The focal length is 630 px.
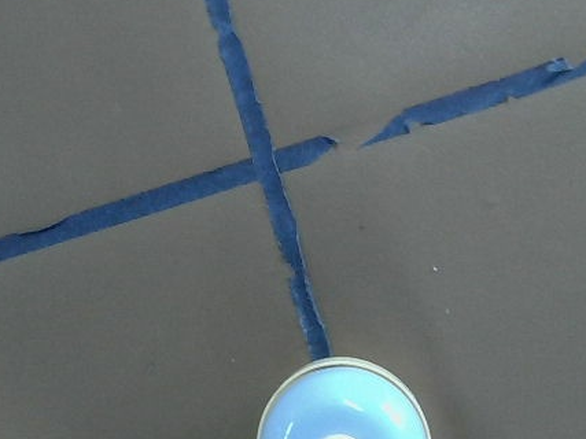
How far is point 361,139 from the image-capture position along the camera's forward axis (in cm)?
25.9

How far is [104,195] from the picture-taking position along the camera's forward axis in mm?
268

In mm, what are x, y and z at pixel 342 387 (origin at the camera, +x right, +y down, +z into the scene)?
(17, 58, 217)

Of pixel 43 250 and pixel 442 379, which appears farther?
pixel 43 250

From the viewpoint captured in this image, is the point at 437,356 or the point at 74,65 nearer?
the point at 437,356

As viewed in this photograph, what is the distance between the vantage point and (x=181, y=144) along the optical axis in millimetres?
267

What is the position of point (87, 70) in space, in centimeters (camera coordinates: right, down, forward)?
(-8.9, -6.4, 27.8)

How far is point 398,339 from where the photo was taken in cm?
24.5

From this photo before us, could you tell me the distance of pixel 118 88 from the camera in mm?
275

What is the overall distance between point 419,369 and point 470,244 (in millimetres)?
52

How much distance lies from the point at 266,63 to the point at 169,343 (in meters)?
0.123

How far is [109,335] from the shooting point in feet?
0.850

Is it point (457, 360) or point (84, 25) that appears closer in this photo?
point (457, 360)

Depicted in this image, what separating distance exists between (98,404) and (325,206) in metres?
0.123

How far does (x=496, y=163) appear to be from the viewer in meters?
0.251

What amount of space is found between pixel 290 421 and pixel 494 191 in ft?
0.389

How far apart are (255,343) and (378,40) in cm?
13.3

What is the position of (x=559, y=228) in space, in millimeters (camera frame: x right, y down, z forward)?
(102, 4, 245)

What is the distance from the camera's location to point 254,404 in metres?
0.248

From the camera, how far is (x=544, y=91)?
25.3 cm
